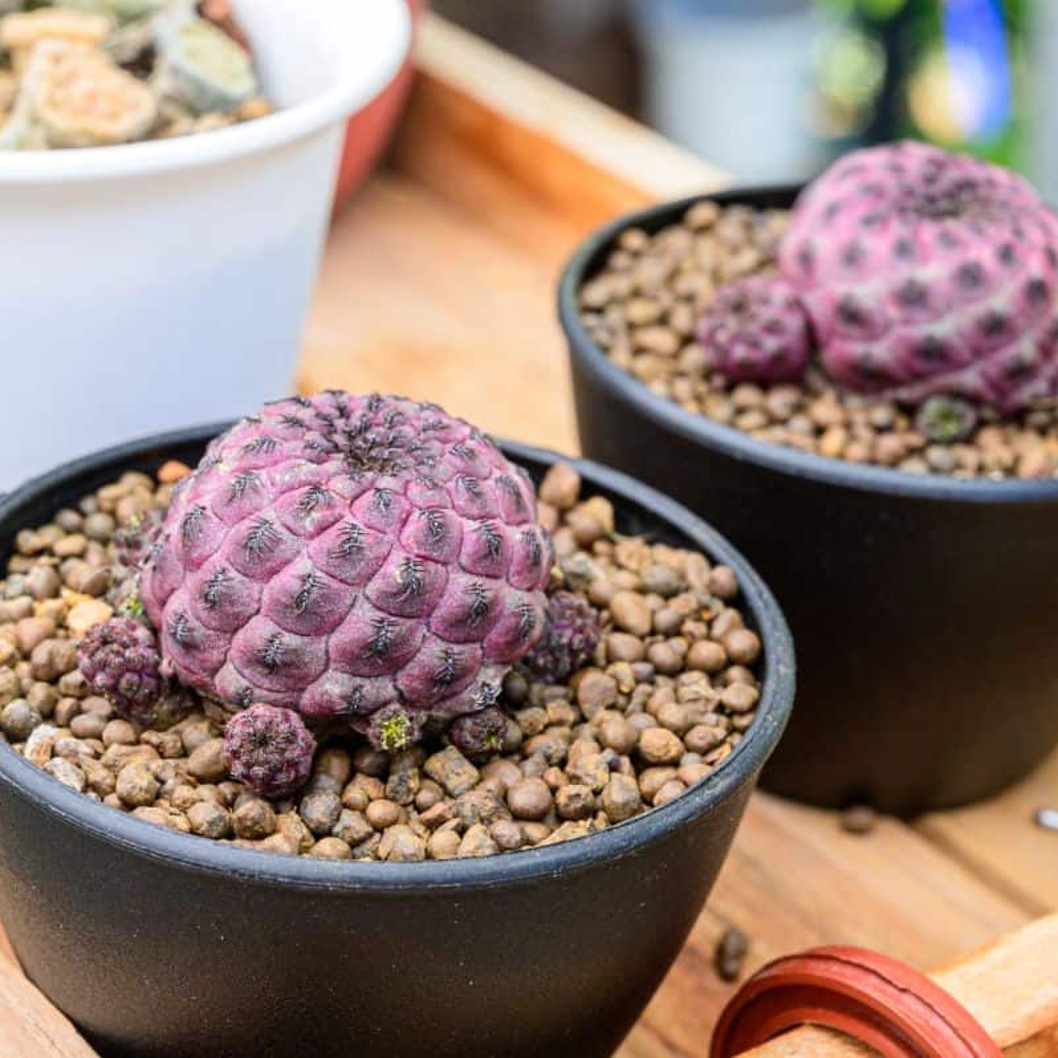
How far does the pot rim at x=308, y=867 sit from the purple cactus at x=349, y=562?
A: 0.3 inches B: 1.4 inches C: 0.7 inches
B

Depth order question: does the purple cactus at x=349, y=562 come after the point at x=589, y=190 going away from the camera?
A: Yes B: No
B

Distance between the point at x=501, y=259 and the point at x=589, y=190 please
In inches, please.
1.0 inches

